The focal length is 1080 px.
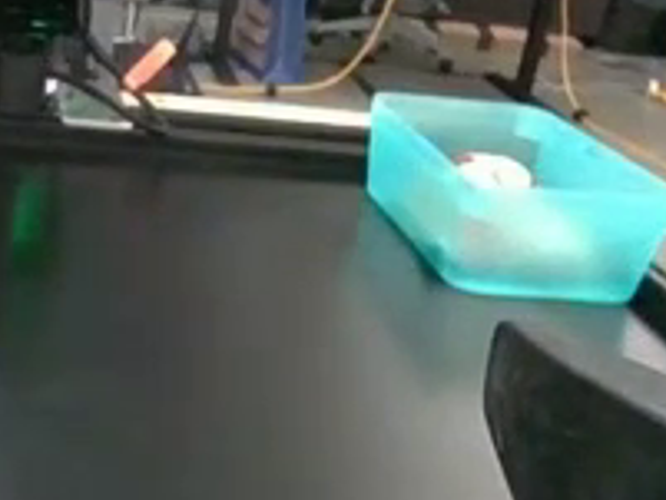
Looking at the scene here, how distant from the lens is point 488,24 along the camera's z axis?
16.084 ft

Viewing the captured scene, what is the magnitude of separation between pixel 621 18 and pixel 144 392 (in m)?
5.373

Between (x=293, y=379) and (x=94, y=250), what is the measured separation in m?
0.152

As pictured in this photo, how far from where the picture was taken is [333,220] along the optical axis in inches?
27.97

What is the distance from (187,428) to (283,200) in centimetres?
30.4

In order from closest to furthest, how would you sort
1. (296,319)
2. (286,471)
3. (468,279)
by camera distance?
(286,471) < (296,319) < (468,279)

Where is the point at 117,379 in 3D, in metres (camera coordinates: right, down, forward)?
(-0.094, 0.056, 0.467)

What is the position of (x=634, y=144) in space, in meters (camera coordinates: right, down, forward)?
(1.029, -0.384, 4.197)

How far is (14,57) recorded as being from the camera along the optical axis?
0.710 m

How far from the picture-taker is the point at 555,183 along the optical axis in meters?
0.758

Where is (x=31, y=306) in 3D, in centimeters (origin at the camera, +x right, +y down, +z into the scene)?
(-14.6, 2.8, 51.3)

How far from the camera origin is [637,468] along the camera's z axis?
0.098 meters

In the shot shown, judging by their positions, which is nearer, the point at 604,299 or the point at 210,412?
the point at 210,412

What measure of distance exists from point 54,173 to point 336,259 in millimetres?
194

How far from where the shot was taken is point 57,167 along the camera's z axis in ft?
2.323

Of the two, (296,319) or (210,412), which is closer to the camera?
(210,412)

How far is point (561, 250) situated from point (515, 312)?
4.3cm

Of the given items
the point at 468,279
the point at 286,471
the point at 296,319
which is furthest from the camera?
the point at 468,279

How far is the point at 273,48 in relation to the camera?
381.9 centimetres

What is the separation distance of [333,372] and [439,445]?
0.206 feet

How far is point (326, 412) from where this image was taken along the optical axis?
480mm

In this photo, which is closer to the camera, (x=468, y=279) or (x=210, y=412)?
(x=210, y=412)

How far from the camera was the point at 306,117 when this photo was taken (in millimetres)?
847
